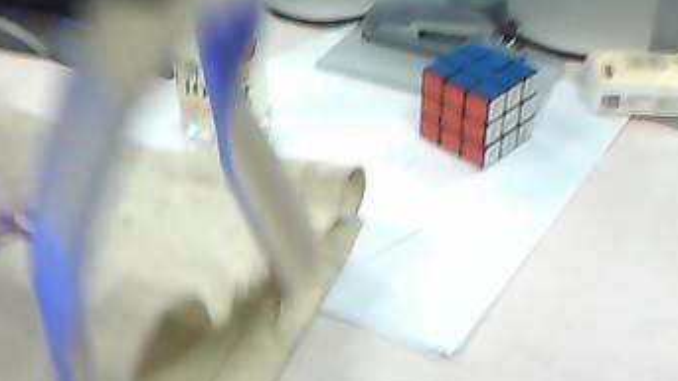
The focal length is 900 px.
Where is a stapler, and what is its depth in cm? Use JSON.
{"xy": [425, 26], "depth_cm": 73.5}
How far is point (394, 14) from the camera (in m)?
0.75
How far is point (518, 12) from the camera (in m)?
0.74
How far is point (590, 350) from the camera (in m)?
0.48
